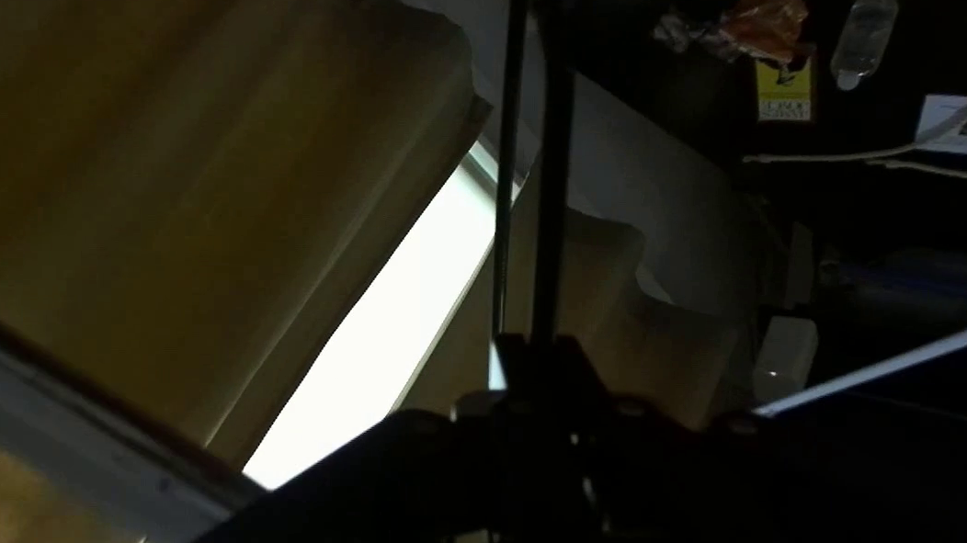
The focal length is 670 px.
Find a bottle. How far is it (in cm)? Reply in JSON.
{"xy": [869, 25], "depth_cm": 107.3}
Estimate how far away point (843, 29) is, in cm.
114.7
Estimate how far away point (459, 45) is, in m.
1.217
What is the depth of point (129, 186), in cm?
93.6
